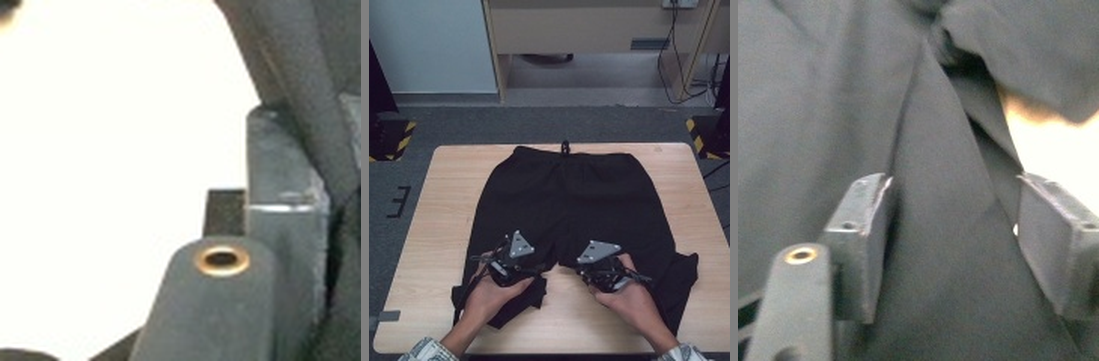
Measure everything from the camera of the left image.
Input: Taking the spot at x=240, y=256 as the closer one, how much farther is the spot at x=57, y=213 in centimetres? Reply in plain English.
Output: Along the optical axis, the spot at x=57, y=213 is offset behind the spot at x=240, y=256 by 7.4 cm.
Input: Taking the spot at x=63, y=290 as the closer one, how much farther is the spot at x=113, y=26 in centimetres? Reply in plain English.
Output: Along the optical axis, the spot at x=113, y=26 is offset behind the spot at x=63, y=290 by 3.2 cm.
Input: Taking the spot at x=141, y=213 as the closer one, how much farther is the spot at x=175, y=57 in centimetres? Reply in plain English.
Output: Along the optical axis, the spot at x=175, y=57 is offset behind the spot at x=141, y=213 by 2.4 cm.
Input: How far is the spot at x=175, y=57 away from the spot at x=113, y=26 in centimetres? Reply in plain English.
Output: The segment joining the spot at x=175, y=57 and the spot at x=113, y=26 has a length of 1.8 cm.
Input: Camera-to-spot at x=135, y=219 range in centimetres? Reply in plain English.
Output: From the viewpoint of this photo, the spot at x=135, y=219 is 13.5 cm away.
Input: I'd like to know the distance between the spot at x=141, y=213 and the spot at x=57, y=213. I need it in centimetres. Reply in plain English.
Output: The spot at x=57, y=213 lies at a distance from the spot at x=141, y=213 of about 2.0 cm.
